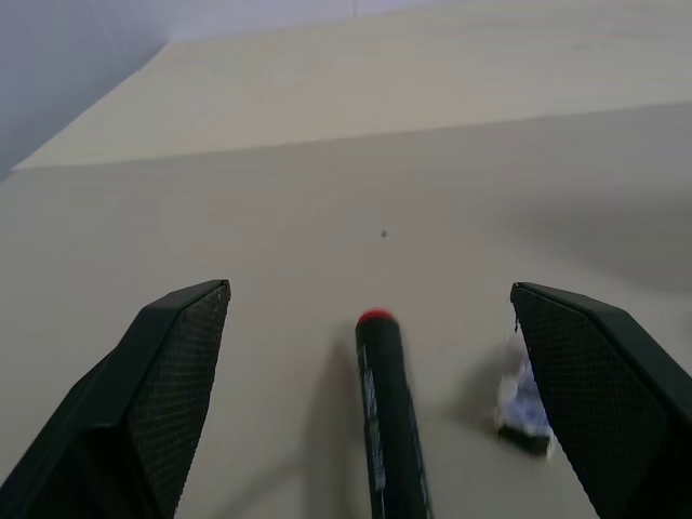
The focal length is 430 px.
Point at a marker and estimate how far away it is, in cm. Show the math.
Pixel: (387, 422)
Edges: (364, 419), (414, 413)
Apparent size = √((414 - 364)² + (419 - 413)²) = 50 px
Physical size ≈ 1.7 cm
Distance = focal length · physical size / apparent size = 430 · 1.7 / 50 = 14.6 cm
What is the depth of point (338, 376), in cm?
16.9
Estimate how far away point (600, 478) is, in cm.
6.9
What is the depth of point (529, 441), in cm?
13.5
